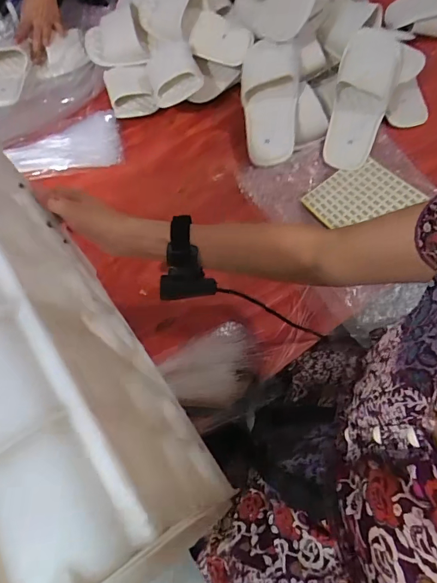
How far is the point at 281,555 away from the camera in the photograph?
45.6cm

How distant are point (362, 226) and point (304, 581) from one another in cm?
36.2

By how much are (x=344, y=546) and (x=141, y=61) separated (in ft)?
2.860

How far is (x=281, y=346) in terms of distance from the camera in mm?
641

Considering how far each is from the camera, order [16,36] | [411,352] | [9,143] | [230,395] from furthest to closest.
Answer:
[16,36]
[9,143]
[230,395]
[411,352]

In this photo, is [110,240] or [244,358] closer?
[110,240]

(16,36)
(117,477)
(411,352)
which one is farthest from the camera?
(16,36)

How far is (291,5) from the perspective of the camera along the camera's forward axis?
29.08 inches

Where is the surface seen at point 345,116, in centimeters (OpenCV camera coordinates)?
(22.2, -30.7, 74.5)

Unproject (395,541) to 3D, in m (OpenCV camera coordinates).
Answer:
(0.100, 0.142, 0.238)

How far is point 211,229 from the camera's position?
0.479 metres

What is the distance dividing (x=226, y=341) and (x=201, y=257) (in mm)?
190

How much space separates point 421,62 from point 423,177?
0.687 feet

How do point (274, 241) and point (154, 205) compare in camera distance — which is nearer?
point (274, 241)

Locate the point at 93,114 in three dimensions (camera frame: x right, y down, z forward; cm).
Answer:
(-25.3, -35.8, 85.6)

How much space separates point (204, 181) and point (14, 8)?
72.5 centimetres

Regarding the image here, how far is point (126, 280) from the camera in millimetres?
698

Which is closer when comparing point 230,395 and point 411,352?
point 411,352

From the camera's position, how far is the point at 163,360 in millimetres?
634

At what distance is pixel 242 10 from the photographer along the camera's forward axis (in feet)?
2.502

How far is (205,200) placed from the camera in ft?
2.539

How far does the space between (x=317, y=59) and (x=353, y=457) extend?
707 mm

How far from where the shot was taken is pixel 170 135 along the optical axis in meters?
0.832
